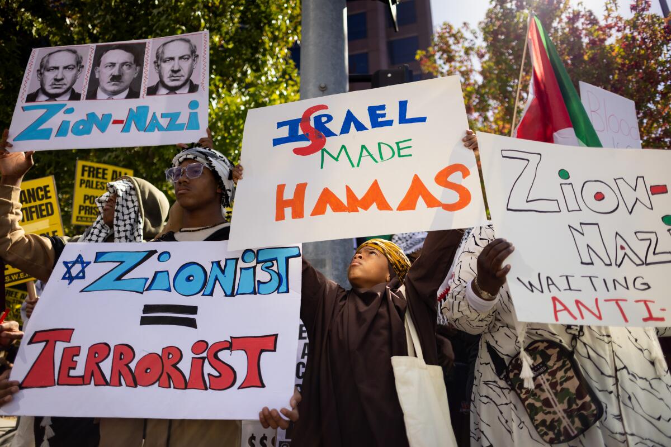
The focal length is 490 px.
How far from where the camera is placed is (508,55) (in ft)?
31.0

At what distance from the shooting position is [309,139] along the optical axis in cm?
237

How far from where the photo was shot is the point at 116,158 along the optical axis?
7.35 metres

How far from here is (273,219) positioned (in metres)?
2.20

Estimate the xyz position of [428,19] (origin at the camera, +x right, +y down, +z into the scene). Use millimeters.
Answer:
(5524, -12127, 28812)

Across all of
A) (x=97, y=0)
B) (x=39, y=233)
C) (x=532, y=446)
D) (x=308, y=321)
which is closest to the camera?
(x=532, y=446)

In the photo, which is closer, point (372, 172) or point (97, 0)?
point (372, 172)

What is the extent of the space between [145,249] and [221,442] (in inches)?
36.7

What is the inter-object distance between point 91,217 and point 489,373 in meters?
5.07

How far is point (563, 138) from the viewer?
8.92ft

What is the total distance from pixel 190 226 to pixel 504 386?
1684 mm

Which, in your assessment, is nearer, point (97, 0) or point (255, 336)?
point (255, 336)

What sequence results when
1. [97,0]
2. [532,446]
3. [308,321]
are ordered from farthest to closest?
[97,0] → [308,321] → [532,446]

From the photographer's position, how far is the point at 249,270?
2.17 meters

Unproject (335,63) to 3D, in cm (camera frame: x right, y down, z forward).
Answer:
(0, -106, 323)

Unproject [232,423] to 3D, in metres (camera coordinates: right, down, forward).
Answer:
(-0.44, 0.87, 2.11)

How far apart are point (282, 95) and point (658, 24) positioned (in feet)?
19.4

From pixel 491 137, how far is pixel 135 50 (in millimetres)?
2131

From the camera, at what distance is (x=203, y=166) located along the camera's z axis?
8.27 feet

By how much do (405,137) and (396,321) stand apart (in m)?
0.84

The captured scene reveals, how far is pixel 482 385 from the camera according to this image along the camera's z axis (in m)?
2.10

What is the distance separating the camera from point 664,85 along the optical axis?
286 inches

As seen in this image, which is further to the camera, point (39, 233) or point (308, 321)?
point (39, 233)
